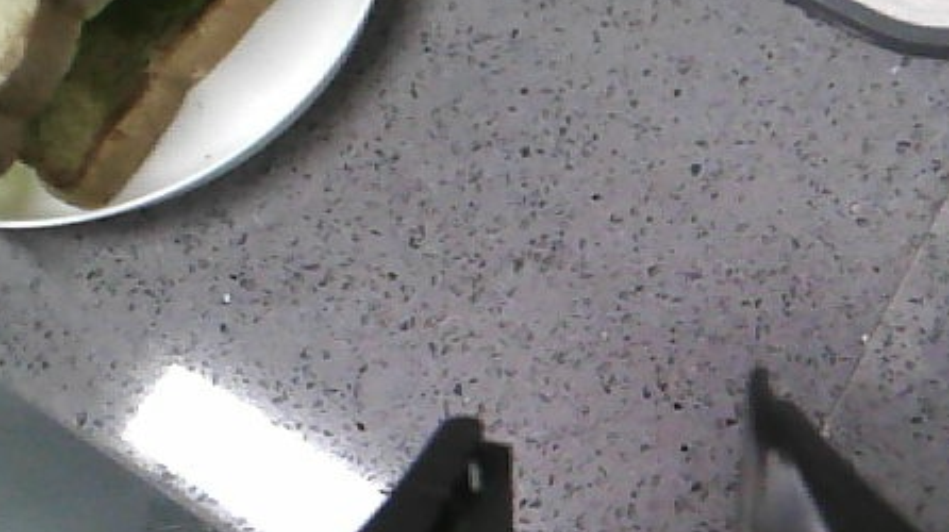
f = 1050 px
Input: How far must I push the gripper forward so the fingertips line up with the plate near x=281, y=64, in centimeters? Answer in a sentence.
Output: Looking down the gripper's axis, the fingertips are behind the plate near x=281, y=64 by 18.7 centimeters.
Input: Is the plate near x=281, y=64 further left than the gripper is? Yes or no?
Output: yes
